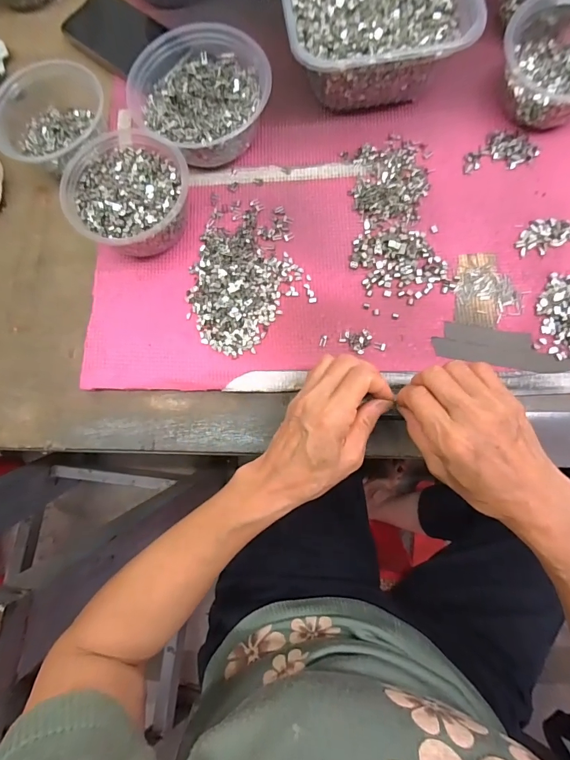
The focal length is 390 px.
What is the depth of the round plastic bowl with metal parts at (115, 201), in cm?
37.9
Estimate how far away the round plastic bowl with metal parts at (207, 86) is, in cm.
39.8
